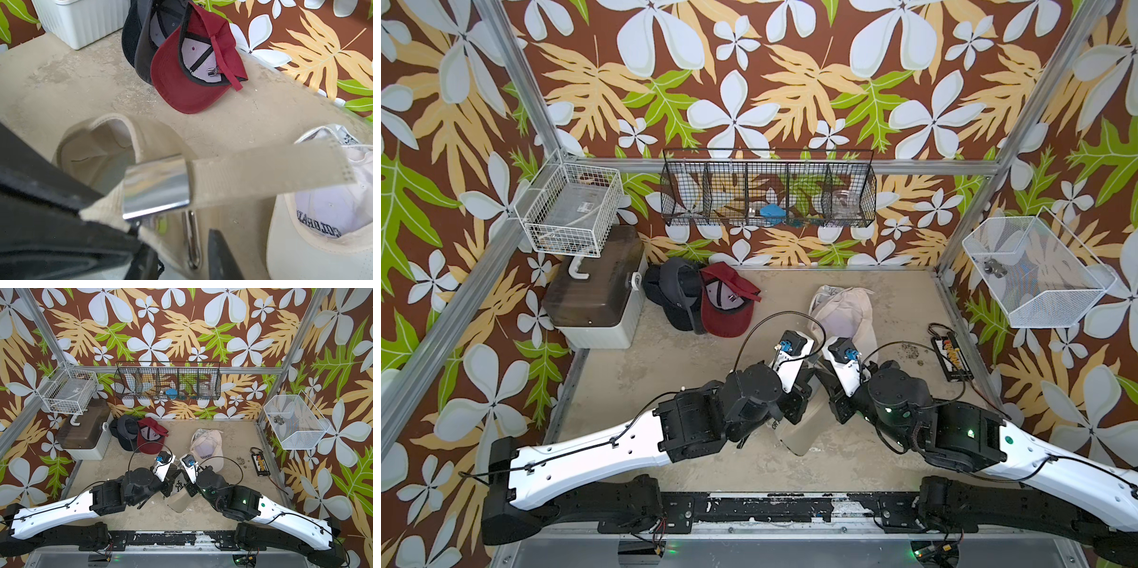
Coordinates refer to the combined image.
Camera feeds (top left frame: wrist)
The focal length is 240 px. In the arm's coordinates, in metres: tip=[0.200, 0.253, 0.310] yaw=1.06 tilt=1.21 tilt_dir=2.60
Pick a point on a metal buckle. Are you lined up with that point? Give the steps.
Metal buckle: pixel (157, 190)
Spot straight below the gripper: (182, 246)
Error right in the image ≈ -0.011 m
Error up in the image ≈ 0.004 m
Image right, in the arm's axes = (cos(yaw), sin(yaw)) = (cos(1.06), sin(1.06)) = (0.489, 0.872)
Image up, in the arm's axes = (-sin(yaw), cos(yaw)) = (-0.872, 0.489)
Move = error right × image right + error up × image up = -0.011 × (0.489, 0.872) + 0.004 × (-0.872, 0.489) = (-0.009, -0.008) m
Target = tip + move = (0.200, 0.253) + (-0.009, -0.008) = (0.191, 0.245) m
Length of the move = √((-0.009)² + (-0.008)²) = 0.012 m
Lined up (within 0.02 m)? 0.012 < 0.02, so yes
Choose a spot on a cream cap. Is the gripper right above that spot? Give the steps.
Cream cap: pixel (336, 251)
Spot straight below the gripper: (182, 246)
Error right in the image ≈ 0.254 m
Error up in the image ≈ 0.071 m (measured in the arm's xy plane; from this camera angle, the point appears below the landing spot)
Image right, in the arm's axes = (cos(yaw), sin(yaw)) = (cos(1.06), sin(1.06)) = (0.489, 0.872)
Image up, in the arm's axes = (-sin(yaw), cos(yaw)) = (-0.872, 0.489)
Move = error right × image right + error up × image up = 0.254 × (0.489, 0.872) + 0.071 × (-0.872, 0.489) = (0.062, 0.256) m
Target = tip + move = (0.200, 0.253) + (0.062, 0.256) = (0.262, 0.509) m
Length of the move = √(0.062² + 0.256²) = 0.263 m
Lined up (within 0.02 m)? 0.263 ≥ 0.02, so no
